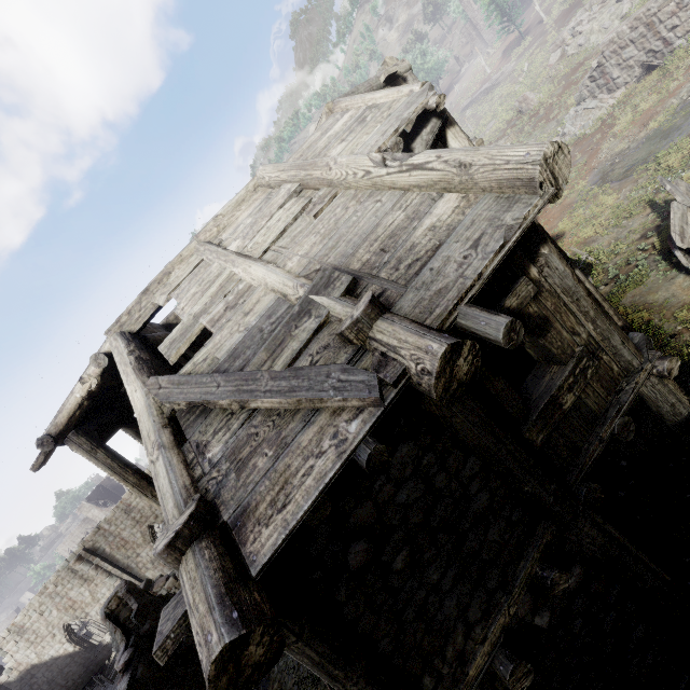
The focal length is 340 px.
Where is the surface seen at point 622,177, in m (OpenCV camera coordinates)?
(10.42, -6.29, 12.95)

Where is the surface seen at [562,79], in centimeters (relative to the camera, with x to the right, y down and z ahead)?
(1497, -1832, 2378)

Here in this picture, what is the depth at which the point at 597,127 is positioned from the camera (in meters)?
17.2

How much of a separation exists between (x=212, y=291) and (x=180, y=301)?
889 millimetres

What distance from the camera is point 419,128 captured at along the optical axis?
6203 mm

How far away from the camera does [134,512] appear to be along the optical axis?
25.0 meters

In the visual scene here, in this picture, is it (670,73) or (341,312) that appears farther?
(670,73)

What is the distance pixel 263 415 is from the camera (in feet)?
11.5

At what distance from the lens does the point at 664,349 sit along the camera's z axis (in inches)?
281

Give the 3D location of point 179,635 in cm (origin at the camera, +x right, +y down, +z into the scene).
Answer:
(-136, 239, 284)

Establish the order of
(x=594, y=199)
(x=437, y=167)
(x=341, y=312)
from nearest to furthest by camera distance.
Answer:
(x=341, y=312)
(x=437, y=167)
(x=594, y=199)

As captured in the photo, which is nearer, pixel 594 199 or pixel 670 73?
pixel 594 199

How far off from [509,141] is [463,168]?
11.0 ft

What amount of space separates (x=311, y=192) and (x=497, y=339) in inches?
184

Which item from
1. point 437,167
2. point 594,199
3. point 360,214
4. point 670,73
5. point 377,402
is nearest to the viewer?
point 377,402

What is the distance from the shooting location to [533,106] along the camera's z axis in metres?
25.3

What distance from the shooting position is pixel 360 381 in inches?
119

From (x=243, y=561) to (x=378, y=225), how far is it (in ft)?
12.6

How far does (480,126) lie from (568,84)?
16.1 m

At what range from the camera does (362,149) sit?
5.96 metres

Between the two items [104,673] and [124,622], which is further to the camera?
[104,673]

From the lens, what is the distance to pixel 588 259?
37.4 feet

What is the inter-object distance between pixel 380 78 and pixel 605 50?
15.9m
